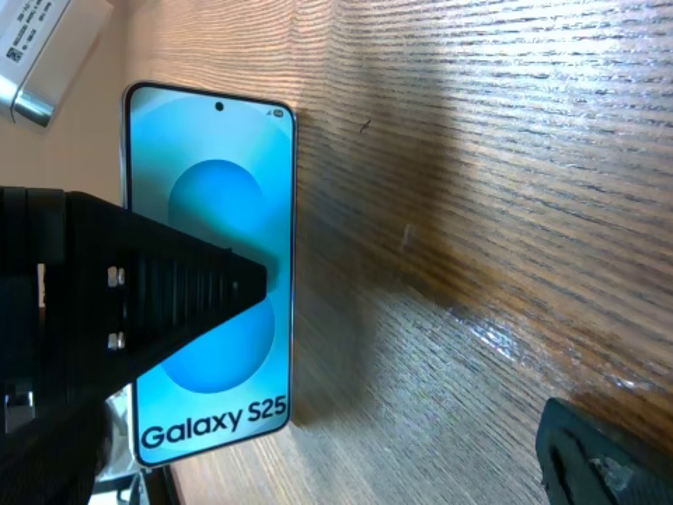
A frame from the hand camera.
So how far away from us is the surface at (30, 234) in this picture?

4.5 in

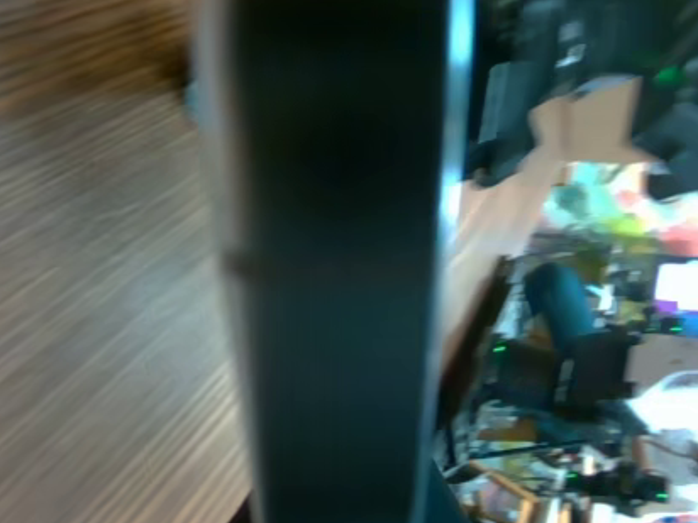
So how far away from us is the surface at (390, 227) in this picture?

1.9 in

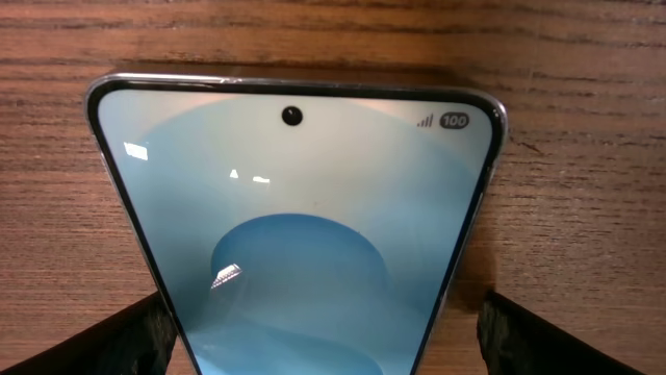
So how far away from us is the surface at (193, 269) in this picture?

3.1 in

